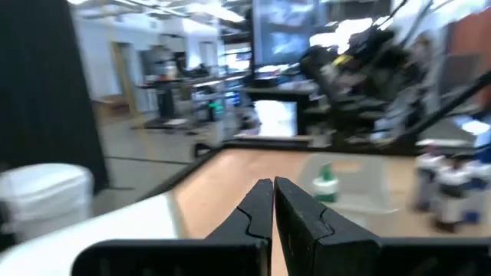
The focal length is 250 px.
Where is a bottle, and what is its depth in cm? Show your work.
Position in the image: (324, 190)
Endpoints: (313, 182), (337, 182)
Span in the image = 337 - 313 = 24 px
True span ≈ 3.4 cm
Depth = focal length * true span / span in the image = 250 * 3.4 / 24 = 35.4 cm
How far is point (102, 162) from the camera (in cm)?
231.2
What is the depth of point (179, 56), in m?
4.642
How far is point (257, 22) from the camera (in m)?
1.199
